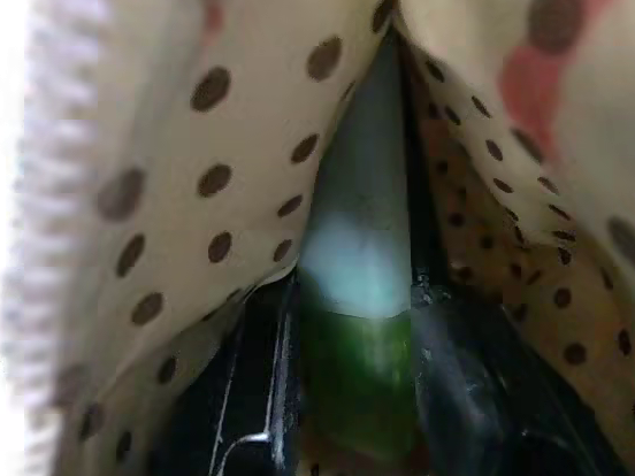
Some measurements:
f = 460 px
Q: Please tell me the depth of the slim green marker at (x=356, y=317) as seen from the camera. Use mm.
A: Roughly 82 mm
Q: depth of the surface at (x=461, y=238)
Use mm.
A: Roughly 83 mm
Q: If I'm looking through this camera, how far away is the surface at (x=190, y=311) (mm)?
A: Roughly 61 mm
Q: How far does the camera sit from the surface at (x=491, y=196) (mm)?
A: Roughly 77 mm
